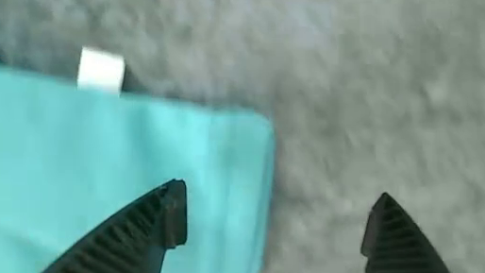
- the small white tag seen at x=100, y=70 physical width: 0.6 inches
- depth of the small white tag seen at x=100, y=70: 5.4 inches
